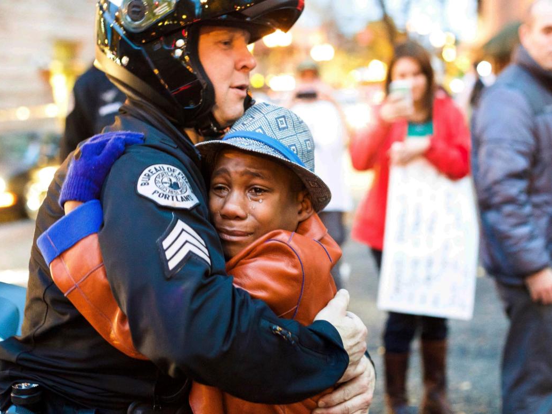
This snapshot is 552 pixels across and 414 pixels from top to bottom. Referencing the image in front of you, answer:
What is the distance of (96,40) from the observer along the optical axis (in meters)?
2.01

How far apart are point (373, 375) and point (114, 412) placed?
2.51ft

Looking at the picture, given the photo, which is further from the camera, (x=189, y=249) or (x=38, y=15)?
(x=38, y=15)

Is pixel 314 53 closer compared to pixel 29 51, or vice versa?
pixel 29 51

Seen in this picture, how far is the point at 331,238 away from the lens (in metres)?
2.08

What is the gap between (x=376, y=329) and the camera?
235 inches

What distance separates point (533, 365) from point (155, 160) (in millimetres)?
2854

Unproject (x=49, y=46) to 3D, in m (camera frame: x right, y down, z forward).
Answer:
(-8.79, -6.24, 26.19)

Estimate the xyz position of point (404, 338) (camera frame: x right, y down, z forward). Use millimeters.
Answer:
(841, 857, 4413)

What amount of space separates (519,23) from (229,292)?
617 cm

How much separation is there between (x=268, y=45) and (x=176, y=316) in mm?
28601

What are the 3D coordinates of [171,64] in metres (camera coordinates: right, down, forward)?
(-0.29, -0.40, 1.89)

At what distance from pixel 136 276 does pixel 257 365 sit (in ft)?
1.14

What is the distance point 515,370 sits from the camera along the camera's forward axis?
3.80 m

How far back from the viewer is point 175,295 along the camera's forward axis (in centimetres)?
148

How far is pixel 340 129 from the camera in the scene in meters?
6.55

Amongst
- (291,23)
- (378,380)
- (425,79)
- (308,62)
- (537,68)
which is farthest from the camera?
(308,62)

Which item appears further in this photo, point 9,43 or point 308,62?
point 9,43

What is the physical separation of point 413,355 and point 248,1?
4.17 meters

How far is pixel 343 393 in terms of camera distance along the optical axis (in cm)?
189

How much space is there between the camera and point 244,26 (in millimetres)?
2055

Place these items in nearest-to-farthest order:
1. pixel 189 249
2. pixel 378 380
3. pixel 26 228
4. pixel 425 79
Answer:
pixel 189 249
pixel 425 79
pixel 378 380
pixel 26 228

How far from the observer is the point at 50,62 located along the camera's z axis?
1000 inches
